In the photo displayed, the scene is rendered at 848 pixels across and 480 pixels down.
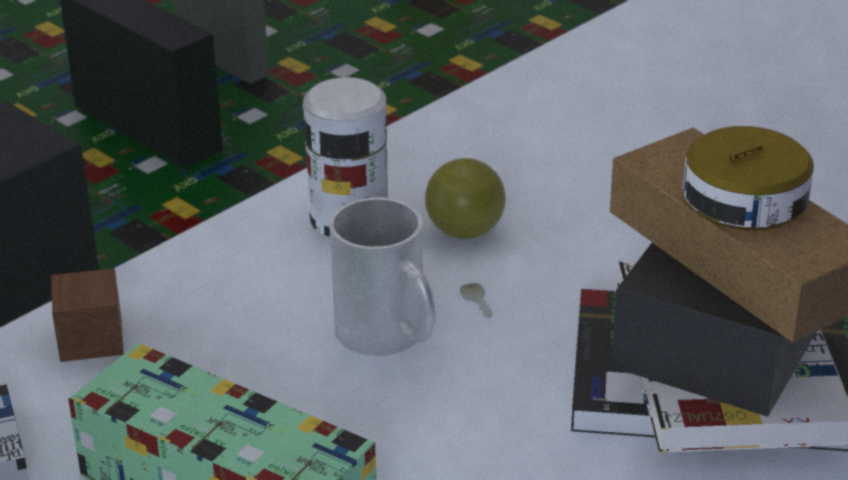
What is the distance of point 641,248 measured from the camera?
1.392 meters

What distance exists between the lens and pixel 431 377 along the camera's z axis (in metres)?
1.256

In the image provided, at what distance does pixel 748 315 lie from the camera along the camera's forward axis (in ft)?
3.709

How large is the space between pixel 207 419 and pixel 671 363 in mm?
318

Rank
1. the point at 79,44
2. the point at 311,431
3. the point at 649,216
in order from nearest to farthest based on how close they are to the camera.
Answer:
the point at 311,431, the point at 649,216, the point at 79,44

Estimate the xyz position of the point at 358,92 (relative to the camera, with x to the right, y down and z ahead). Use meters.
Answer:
(-0.053, -0.118, 1.362)

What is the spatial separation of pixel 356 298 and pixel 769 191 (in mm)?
319

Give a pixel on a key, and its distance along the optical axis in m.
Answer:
[476,296], 1.334 m

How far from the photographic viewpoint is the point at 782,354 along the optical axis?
1137 mm

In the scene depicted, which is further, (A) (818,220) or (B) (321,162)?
(B) (321,162)

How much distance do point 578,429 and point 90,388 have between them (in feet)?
1.120

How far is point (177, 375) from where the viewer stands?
1.149m

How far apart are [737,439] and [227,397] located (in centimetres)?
34.6

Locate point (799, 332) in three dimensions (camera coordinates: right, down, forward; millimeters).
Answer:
(244, 60, 1103)

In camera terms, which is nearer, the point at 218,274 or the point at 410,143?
the point at 218,274

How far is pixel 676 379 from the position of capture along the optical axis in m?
1.173

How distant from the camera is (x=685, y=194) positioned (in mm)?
1153

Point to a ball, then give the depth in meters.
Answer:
(465,198), 1.361 meters

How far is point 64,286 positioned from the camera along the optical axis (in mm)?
1273
